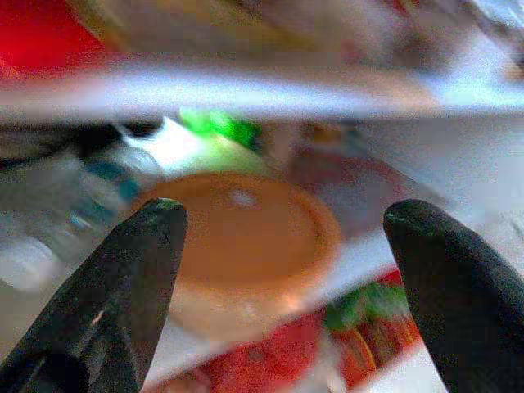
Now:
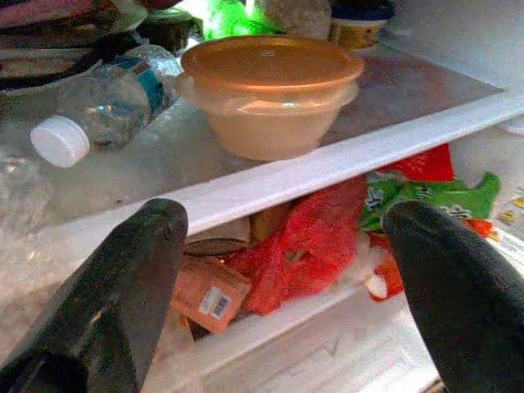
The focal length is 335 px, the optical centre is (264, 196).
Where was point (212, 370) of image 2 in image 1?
out of view
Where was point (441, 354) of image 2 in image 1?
on the gripper
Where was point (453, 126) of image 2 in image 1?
hidden
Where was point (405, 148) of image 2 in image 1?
[374, 263]
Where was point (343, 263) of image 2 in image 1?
[306, 363]
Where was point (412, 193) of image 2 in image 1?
[373, 293]
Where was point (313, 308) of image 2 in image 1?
out of view
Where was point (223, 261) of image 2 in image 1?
hidden
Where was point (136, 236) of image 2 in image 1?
on the gripper
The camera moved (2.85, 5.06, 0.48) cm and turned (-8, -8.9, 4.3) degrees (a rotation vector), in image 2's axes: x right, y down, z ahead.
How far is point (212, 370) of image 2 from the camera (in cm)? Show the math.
In image 1: out of view, so can't triangulate
Depth by eye ≈ 35.6 cm
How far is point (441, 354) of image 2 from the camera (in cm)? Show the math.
In image 1: it moves with the camera, so can't triangulate
Depth by eye ≈ 7.6 cm
